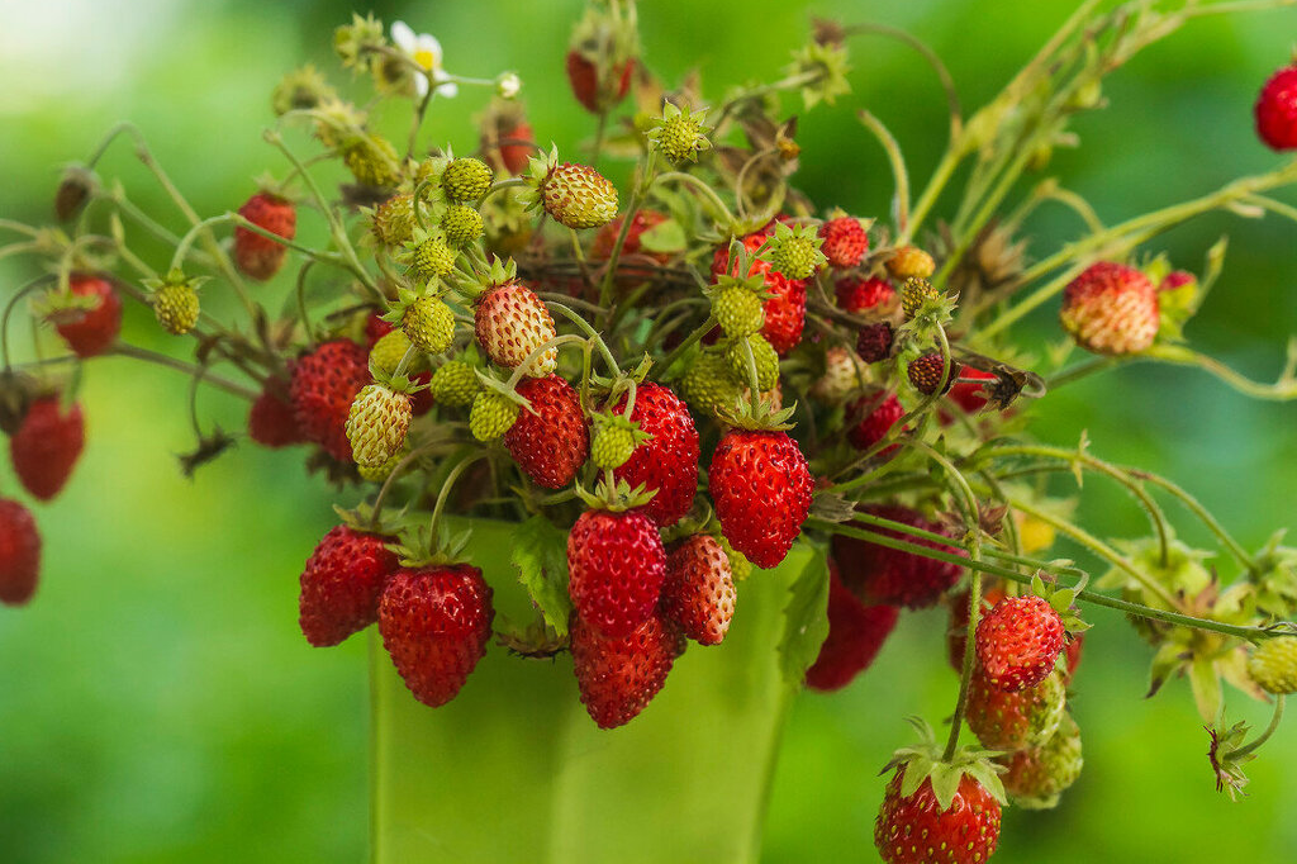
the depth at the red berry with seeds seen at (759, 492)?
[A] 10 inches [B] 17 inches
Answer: A
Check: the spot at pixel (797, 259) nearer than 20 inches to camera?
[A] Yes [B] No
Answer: A
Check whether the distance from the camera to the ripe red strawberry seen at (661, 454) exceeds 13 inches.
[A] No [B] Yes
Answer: A
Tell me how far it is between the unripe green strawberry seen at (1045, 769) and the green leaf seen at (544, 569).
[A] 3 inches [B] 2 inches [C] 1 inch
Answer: A
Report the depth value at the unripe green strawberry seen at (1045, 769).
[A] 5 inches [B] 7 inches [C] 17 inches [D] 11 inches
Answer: D
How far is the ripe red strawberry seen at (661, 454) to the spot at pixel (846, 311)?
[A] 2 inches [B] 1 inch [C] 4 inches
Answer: A
